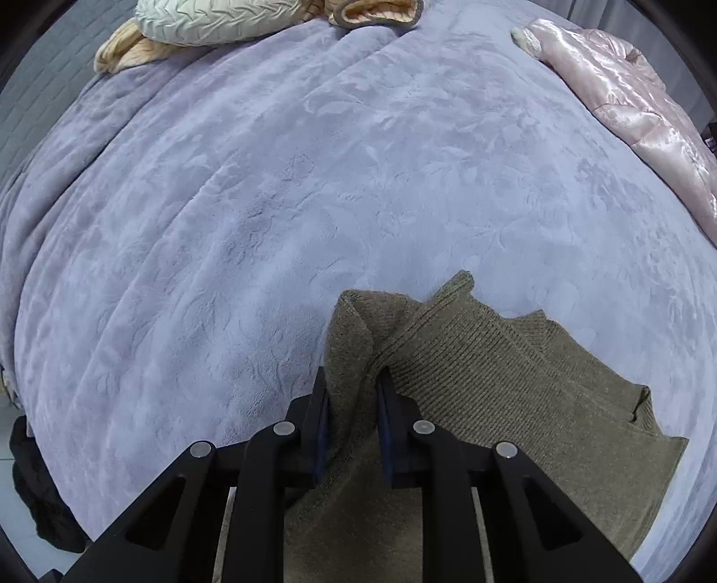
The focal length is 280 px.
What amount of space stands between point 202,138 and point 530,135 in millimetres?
320

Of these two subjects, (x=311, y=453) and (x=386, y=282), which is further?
(x=386, y=282)

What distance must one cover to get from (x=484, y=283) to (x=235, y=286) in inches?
6.20

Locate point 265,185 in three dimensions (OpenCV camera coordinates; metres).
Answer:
(-0.061, -0.086, 0.177)

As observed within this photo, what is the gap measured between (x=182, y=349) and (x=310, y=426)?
0.441 ft

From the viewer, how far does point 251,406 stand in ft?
0.510

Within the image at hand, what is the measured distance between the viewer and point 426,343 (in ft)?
0.463

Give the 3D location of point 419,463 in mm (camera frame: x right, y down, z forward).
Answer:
(20, 45, 69)

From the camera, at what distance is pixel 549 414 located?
0.129 m

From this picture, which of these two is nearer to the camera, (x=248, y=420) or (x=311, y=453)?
(x=311, y=453)

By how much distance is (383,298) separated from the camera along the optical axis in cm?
14.6

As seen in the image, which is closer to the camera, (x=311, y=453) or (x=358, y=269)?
(x=311, y=453)

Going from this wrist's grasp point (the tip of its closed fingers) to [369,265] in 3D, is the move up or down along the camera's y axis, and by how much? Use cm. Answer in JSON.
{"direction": "up", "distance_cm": 6.1}

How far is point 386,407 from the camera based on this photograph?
0.303ft

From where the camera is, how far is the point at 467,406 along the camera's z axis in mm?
134

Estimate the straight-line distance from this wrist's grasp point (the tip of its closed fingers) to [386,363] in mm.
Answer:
20

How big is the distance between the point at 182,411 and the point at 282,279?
118 millimetres

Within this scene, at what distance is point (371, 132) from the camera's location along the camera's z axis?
0.612 feet

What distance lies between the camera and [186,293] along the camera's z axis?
6.69 inches

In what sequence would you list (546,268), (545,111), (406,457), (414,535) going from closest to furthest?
(406,457) → (414,535) → (546,268) → (545,111)

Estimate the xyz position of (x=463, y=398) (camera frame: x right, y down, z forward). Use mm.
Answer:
(61, 50, 135)

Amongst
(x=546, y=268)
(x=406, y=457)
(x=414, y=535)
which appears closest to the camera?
(x=406, y=457)

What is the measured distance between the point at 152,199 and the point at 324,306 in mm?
214

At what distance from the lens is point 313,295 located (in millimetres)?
165

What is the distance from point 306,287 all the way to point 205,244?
3.27 inches

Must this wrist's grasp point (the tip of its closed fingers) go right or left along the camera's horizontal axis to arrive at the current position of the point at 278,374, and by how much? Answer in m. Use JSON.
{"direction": "left", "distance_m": 0.044}

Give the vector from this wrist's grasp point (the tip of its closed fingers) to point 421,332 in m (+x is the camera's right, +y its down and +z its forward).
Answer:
(0.036, -0.023, 0.012)
